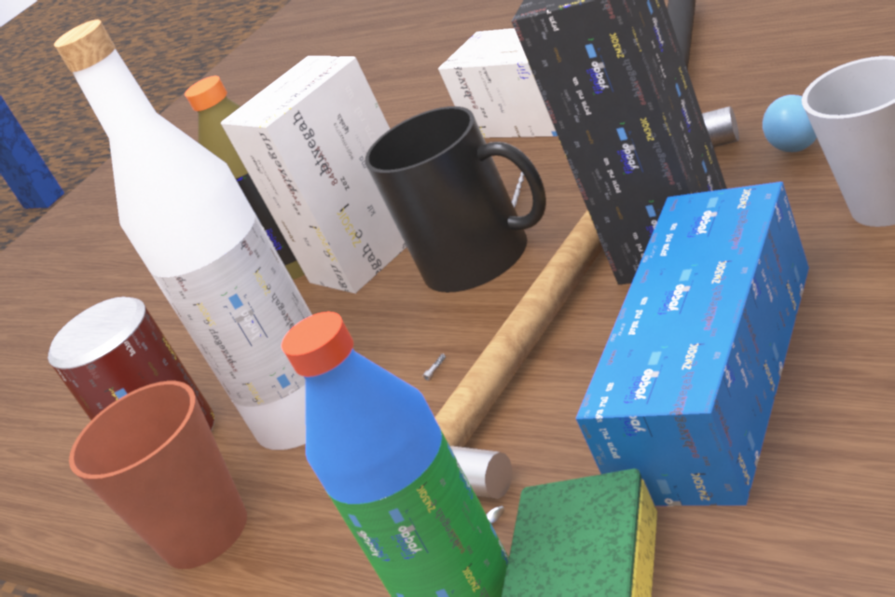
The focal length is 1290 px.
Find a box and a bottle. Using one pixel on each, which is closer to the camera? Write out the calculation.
Box: pixel (699, 347), depth: about 67.2 cm
Bottle: pixel (392, 471), depth: about 58.9 cm
Depths: 58.9 < 67.2
Answer: bottle
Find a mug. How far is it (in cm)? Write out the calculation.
Position in the image: (453, 198)
Edge pixels: (423, 112), (504, 273)
Apparent size = sqrt((504 - 423)^2 + (273 - 112)^2) = 180 px
Physical size: about 13.5 cm
Distance from the camera = focal length * physical size / apparent size = 1290 * 13.5 / 180 = 96.8 cm
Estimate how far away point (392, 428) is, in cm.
58.7
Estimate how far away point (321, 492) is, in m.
0.817
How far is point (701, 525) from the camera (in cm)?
66.4
